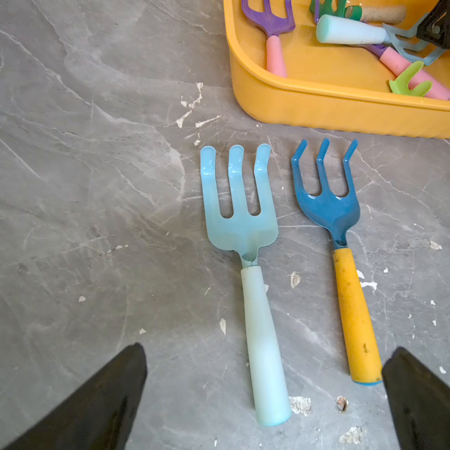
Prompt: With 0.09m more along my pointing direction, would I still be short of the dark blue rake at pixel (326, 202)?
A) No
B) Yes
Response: B

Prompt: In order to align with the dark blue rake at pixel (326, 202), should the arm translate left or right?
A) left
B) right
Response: B

